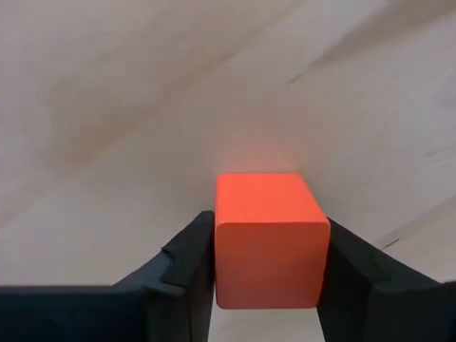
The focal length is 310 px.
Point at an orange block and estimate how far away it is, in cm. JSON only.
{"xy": [273, 229], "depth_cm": 7.8}
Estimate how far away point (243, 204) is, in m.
0.085
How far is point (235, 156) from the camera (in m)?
0.102
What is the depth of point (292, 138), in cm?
10.1
